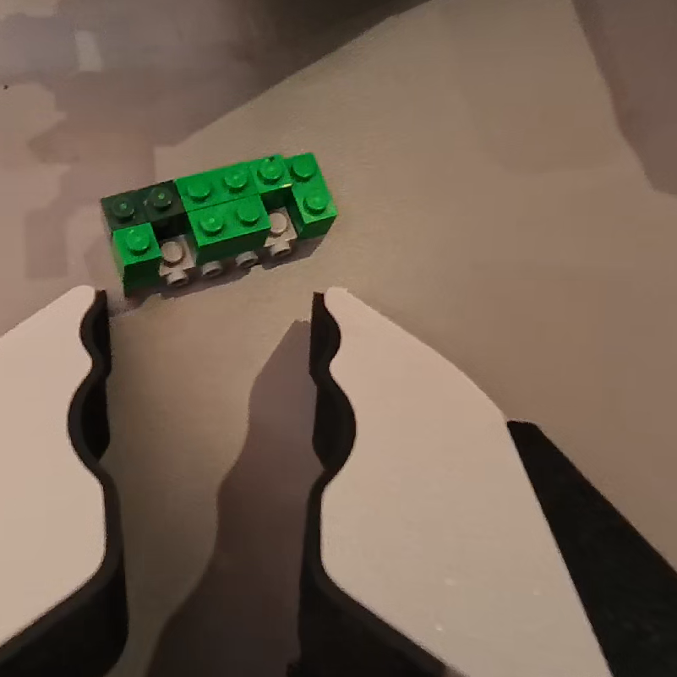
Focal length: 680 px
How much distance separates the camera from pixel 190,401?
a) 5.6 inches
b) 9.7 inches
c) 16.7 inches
a
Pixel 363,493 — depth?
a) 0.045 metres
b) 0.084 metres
b
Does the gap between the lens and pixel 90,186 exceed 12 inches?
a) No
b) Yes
a
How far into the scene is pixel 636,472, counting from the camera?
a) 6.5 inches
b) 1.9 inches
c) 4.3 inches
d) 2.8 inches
a
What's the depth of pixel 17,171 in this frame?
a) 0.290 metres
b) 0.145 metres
b
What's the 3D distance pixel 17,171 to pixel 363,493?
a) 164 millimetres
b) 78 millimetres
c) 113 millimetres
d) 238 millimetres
c
